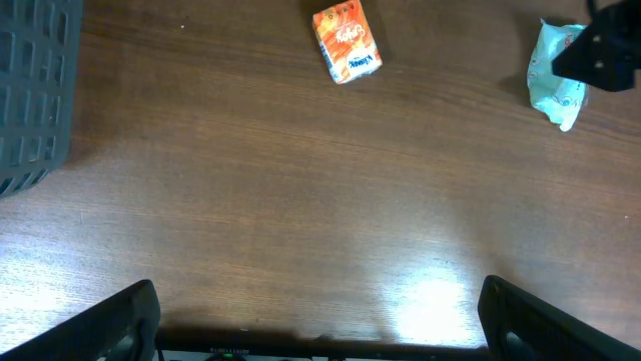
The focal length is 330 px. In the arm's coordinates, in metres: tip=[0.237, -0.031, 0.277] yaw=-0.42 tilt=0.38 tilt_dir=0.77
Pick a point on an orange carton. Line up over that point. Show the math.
Orange carton: pixel (342, 28)
Spot straight below the gripper: (284, 184)
Offset right in the picture ~ 0.060 m
Offset up in the picture ~ 0.168 m
Picture right, in the arm's axes = (cos(yaw), sin(yaw)) = (cos(-0.42), sin(-0.42)) = (0.913, -0.408)
Picture up, in the arm's axes = (-sin(yaw), cos(yaw)) = (0.408, 0.913)
Move = offset right * picture right + offset up * picture up = 0.060 * (0.913, -0.408) + 0.168 * (0.408, 0.913) = (0.123, 0.129) m
Target = tip + move = (0.237, -0.031) + (0.123, 0.129) = (0.360, 0.098) m
Length of the move = sqrt(0.123**2 + 0.129**2) = 0.178 m
Lined up before moving (within 0.02 m)? 0.178 >= 0.02, so no
